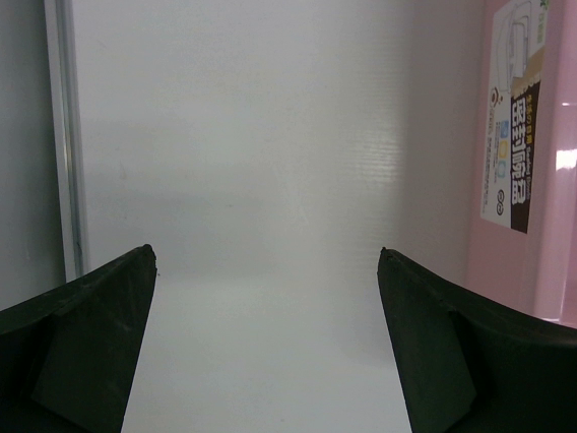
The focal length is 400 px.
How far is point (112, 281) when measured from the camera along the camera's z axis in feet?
0.354

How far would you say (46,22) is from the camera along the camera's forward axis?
0.329 meters

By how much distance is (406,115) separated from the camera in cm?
32.5

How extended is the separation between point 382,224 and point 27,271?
1.070 feet

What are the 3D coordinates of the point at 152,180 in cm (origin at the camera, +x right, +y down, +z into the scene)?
(-11.6, -3.1, 33.9)

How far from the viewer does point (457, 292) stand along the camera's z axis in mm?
100

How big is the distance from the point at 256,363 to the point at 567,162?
286 mm

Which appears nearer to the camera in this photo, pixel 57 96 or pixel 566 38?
pixel 566 38

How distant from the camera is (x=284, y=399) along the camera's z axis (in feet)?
1.207

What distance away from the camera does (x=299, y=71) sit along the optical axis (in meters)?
0.322

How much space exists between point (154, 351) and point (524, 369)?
1.163 ft

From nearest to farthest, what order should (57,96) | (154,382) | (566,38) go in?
(566,38)
(57,96)
(154,382)

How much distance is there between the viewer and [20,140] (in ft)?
1.141

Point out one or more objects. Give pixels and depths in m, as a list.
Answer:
- metal rail [64, 116]: 0.341 m
- bin wall [557, 219]: 0.194 m

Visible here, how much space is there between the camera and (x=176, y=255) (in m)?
0.349

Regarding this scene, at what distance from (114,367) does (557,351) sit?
10.4 cm

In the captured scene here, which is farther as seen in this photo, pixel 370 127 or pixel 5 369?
pixel 370 127

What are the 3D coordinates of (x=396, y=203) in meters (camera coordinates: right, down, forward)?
(0.091, -0.011, 0.337)
